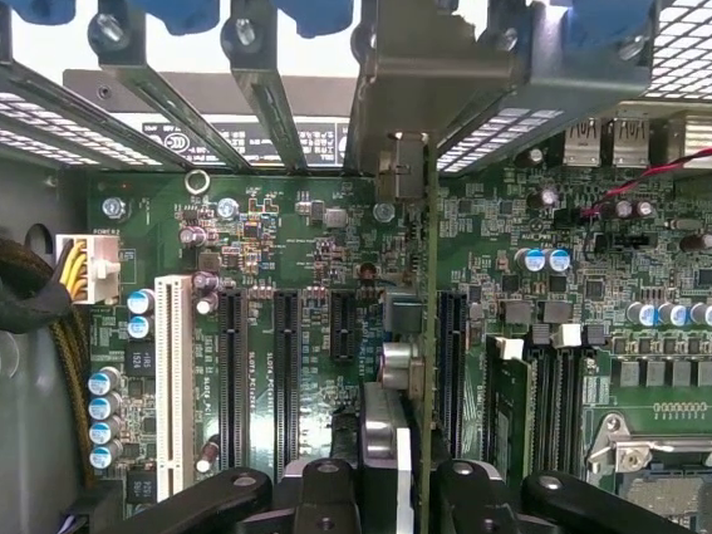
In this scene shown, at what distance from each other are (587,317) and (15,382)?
0.664 feet

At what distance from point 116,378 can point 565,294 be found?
0.571 ft

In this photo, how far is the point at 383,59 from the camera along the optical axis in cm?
7.8

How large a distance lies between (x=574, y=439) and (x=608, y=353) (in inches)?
1.42

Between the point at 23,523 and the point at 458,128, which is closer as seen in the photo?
the point at 458,128

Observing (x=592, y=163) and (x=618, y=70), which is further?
(x=592, y=163)

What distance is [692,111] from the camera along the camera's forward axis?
0.522 ft

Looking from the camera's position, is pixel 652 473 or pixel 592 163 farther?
pixel 652 473

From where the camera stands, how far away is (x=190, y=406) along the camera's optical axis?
7.13 inches

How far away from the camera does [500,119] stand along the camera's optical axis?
0.334 ft

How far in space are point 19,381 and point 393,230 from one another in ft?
0.445

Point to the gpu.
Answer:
[396,382]

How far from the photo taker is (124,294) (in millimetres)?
183

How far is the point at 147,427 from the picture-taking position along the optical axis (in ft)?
0.607

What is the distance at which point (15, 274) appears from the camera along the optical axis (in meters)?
0.142

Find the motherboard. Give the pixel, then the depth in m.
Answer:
(293, 238), 0.186 m

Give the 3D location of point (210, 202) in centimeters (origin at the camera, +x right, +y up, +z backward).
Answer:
(-5.4, 2.4, -18.4)

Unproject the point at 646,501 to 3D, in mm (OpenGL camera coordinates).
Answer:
(116, -94, -195)

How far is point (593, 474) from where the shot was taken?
194 millimetres
